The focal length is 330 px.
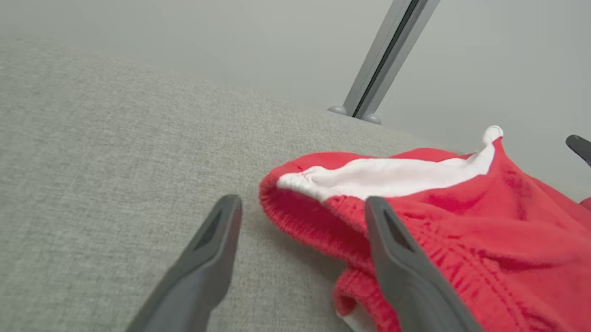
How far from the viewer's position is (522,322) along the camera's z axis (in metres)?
0.096

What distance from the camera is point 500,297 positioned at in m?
0.101

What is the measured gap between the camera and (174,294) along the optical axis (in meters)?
0.070

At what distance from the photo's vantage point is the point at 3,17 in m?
0.482

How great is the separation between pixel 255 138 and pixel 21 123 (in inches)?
4.72

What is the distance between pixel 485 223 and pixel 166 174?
145mm

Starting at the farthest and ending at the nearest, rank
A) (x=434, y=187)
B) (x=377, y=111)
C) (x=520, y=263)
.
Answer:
(x=377, y=111), (x=434, y=187), (x=520, y=263)

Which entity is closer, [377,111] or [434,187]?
[434,187]

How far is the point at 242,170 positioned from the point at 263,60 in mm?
409

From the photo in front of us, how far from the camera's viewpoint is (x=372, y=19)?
0.532 meters

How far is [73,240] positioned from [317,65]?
0.500 metres

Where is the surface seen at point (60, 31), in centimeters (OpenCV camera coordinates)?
(-34.2, -19.6, 50.0)

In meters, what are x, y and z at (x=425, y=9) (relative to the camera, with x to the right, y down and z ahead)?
(0.210, -0.254, 0.534)

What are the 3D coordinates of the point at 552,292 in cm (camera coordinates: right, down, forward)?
(9.6, 4.7, 11.4)

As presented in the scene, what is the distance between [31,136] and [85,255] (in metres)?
0.078

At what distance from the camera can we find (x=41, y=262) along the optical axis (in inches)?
4.55

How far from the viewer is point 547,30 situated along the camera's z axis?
558mm

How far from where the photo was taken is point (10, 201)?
0.131 metres

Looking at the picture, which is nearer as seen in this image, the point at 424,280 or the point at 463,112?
the point at 424,280

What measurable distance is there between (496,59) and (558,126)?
0.814 ft

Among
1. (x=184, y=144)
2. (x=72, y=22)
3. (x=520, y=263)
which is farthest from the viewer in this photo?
(x=72, y=22)

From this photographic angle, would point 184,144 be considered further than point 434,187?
Yes

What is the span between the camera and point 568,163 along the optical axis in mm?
744
